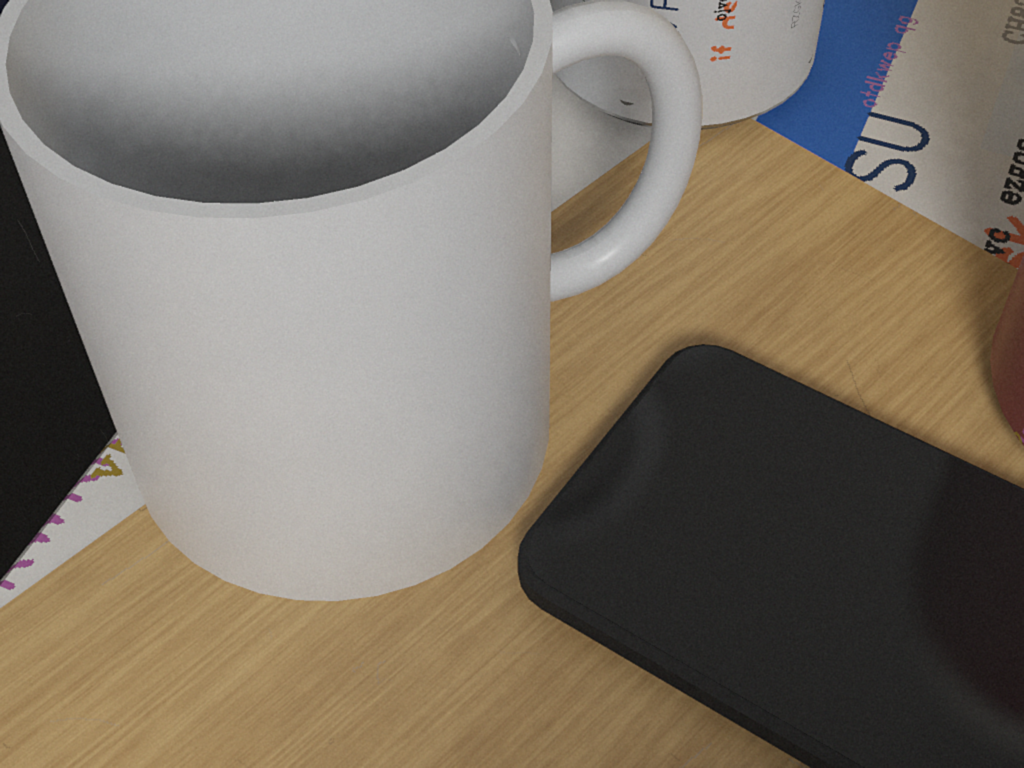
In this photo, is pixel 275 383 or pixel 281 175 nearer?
pixel 275 383

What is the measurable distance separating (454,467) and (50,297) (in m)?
0.668

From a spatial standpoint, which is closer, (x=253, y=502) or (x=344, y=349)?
(x=344, y=349)

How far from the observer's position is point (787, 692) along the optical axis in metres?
0.252

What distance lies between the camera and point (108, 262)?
8.33 inches

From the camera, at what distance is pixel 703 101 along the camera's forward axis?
1.156 feet

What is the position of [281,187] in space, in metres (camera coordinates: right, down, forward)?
(-0.051, -0.043, 0.305)

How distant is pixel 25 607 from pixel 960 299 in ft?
0.710

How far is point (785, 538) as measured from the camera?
0.273 m

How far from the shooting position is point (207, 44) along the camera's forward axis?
0.272m

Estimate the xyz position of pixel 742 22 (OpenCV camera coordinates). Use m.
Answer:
(0.056, -0.087, 0.336)

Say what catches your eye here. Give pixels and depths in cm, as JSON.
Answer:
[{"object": "mug", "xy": [340, 314], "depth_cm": 21.4}]

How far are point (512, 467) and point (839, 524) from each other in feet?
0.215

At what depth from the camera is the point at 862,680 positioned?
0.253 m

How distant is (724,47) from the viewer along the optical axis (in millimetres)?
340

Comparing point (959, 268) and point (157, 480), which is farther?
point (959, 268)

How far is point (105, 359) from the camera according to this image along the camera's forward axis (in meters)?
0.240

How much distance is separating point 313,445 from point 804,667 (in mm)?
99
